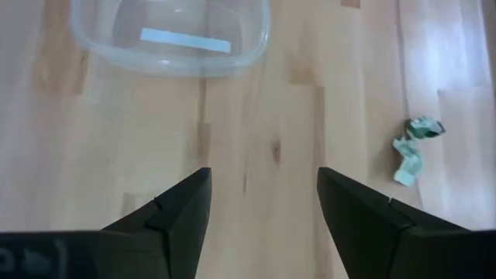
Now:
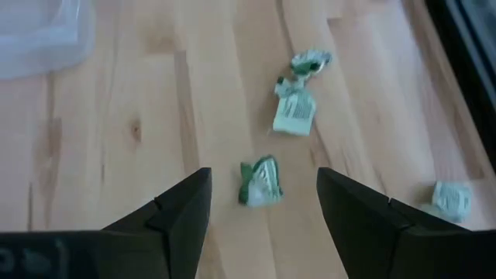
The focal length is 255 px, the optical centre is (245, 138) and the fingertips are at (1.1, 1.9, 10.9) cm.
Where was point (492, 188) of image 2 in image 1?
out of view
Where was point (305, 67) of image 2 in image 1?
[422, 132]
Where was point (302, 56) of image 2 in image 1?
[421, 122]
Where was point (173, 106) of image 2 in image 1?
[308, 136]
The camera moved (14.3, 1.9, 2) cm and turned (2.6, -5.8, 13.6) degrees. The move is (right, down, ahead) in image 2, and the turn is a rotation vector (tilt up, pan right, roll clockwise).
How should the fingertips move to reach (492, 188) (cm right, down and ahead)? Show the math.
Match in image 1: out of view, so can't triangulate
Depth by eye ≈ 19.6 cm
Right of the camera ≈ 19.3 cm
Down from the camera ≈ 3.9 cm
Offset = (right, down, depth) - fingertips = (19.3, 3.9, 19.6) - (1.1, 1.9, 10.9) = (18.2, 2.0, 8.7) cm
If I closed now, would that point be between the fingertips? no
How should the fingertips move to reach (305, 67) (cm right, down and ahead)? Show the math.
Match in image 1: (422, 132)
Lens distortion: small
Corrected for the turn = (422, 132) rotated by (-2.6, 5.8, -13.6) degrees = (457, 96)
Parallax in x = 457 - 305 = 152 px
Pixels from centre = 457 - 245 = 212 px
Depth = (focal length · move right - pixels from centre · move ahead) / parallax = (255 · 14.3 - 212 · 2) / 152 = (3646.5 - 424) / 152 = 3222.5 / 152 = 21.2 cm
Right of the camera = (x - centre x) · depth / focal length = (305 - 245) · 21.2 / 255 = 5.0 cm
Down from the camera = (y - centre y) · depth / focal length = (67 - 138) · 21.2 / 255 = -5.9 cm
Offset = (right, down, depth) - fingertips = (5.0, -5.9, 21.2) - (1.1, 1.9, 10.9) = (3.9, -7.8, 10.3) cm
If I closed now, would that point be between the fingertips? no
